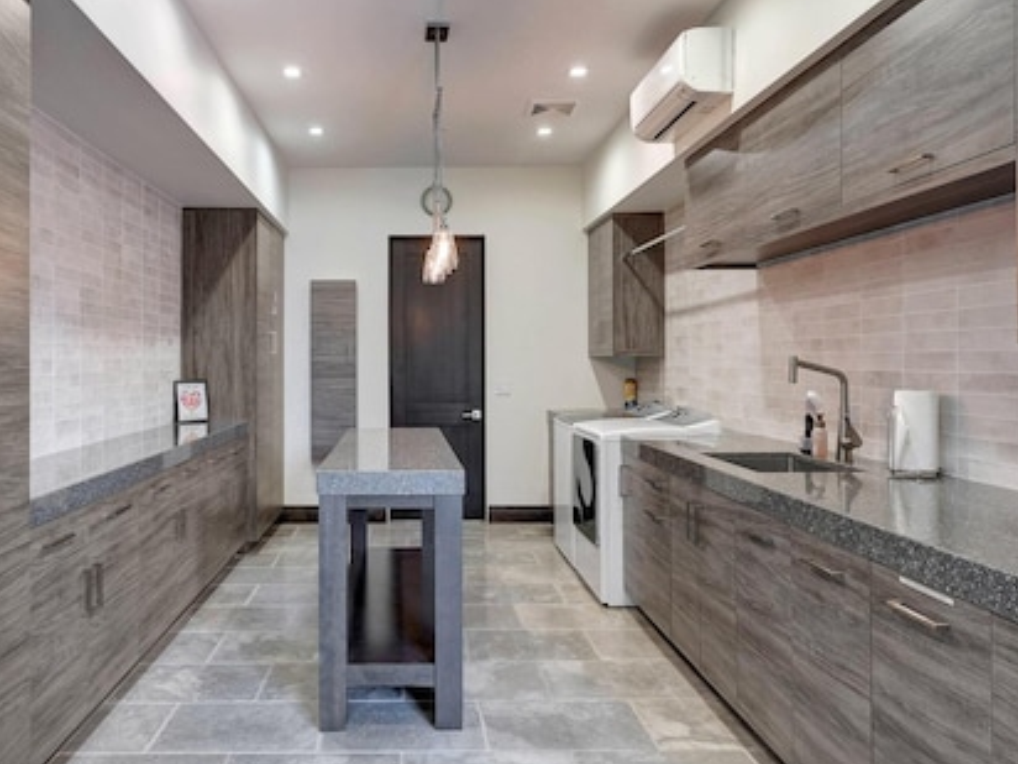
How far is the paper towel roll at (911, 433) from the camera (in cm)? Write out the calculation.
Edges: (914, 389), (914, 477)
True size: about 28.2 cm
Apparent size = 477 - 389 = 88 px
Focal length: about 690 px
Depth = focal length * true size / apparent size = 690 * 28.2 / 88 = 221.1 cm
